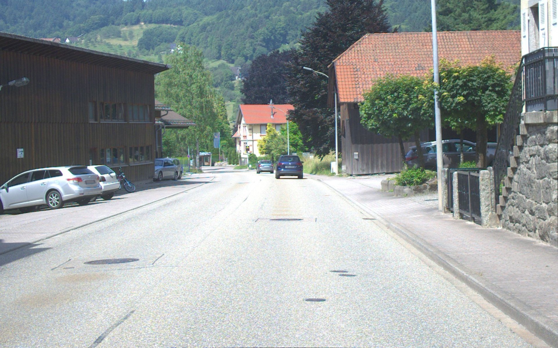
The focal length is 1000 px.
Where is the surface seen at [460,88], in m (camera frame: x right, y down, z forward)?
(4.33, -1.94, 23.57)

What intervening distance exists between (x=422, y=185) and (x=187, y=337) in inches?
973

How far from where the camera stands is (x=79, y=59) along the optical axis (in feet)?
159

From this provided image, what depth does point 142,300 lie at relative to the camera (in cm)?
1043

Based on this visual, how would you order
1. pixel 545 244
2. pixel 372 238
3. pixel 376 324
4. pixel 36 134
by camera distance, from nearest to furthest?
pixel 376 324, pixel 545 244, pixel 372 238, pixel 36 134

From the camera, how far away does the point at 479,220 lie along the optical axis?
20398 mm

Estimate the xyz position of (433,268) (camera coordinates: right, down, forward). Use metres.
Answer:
(2.15, 1.34, 13.71)

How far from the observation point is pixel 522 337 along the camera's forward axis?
851 cm

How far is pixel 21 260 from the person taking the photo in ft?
52.2

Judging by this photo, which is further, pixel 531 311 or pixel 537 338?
pixel 531 311

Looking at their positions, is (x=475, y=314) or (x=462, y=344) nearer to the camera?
(x=462, y=344)

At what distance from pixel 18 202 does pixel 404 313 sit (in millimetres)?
28242

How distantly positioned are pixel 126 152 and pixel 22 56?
13222 millimetres

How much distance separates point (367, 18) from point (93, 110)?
31.1 meters

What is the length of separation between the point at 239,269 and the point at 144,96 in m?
45.1

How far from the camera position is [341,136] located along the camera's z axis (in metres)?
74.6

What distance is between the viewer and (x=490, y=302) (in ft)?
34.4

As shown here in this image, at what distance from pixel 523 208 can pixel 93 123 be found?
117 ft

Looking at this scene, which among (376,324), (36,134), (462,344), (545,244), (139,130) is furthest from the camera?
(139,130)

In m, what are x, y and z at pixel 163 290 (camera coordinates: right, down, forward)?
(-1.28, 1.34, 11.21)

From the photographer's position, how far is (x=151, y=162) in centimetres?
5865

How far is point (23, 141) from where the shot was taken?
1674 inches

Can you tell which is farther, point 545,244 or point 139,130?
point 139,130
